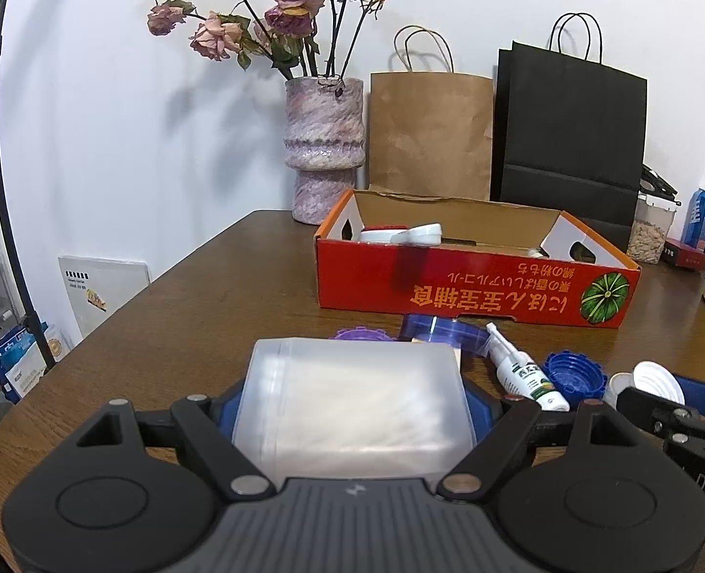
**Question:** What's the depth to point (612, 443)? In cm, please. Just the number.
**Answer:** 7.0

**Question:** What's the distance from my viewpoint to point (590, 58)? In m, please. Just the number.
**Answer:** 0.455

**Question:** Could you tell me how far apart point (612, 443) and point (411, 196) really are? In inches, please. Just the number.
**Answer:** 18.2

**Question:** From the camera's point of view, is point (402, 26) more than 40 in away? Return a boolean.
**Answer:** False

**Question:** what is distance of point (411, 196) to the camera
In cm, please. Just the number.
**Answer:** 50.1

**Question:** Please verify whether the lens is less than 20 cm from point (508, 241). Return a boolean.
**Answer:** False

